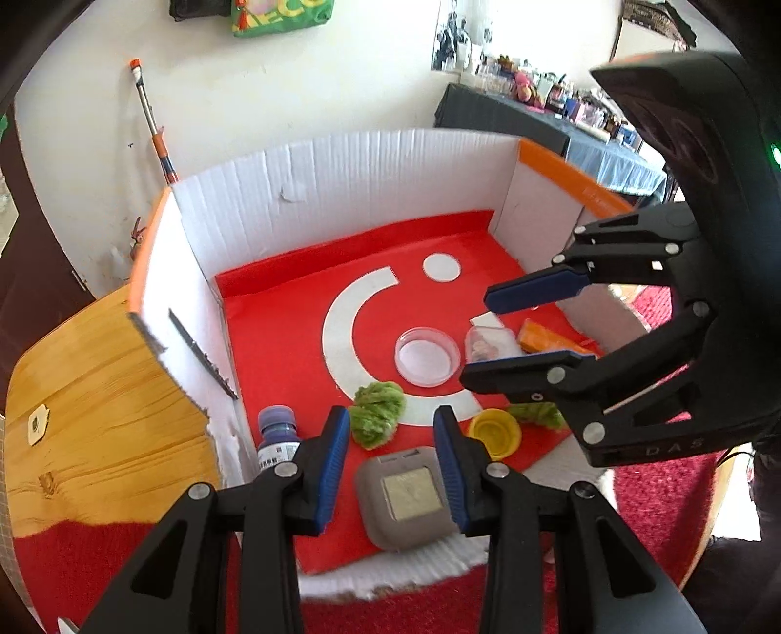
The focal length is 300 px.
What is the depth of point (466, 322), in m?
0.222
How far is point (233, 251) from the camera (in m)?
0.184
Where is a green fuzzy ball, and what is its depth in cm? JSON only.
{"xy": [377, 411], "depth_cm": 15.2}
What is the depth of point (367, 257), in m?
0.248
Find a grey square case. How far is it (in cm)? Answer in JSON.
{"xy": [407, 493], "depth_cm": 12.7}
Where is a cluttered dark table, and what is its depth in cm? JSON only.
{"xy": [537, 121], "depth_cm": 70.7}
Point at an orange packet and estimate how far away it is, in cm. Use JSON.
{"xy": [548, 338], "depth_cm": 20.5}
